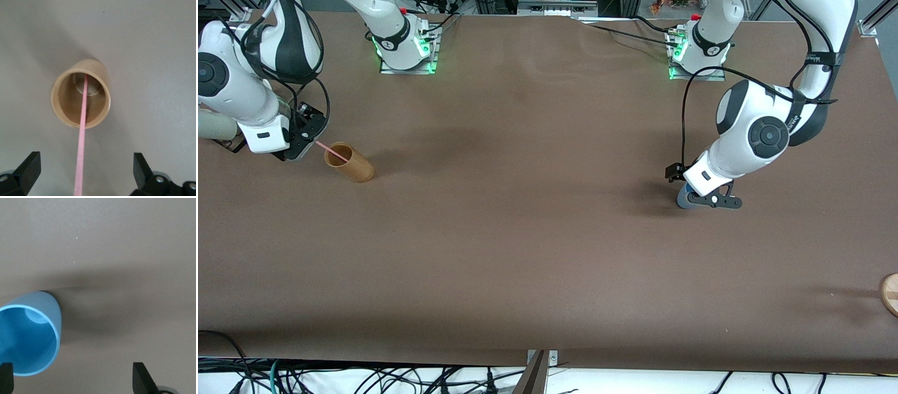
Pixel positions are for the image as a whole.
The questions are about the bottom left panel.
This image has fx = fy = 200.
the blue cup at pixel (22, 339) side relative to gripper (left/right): left
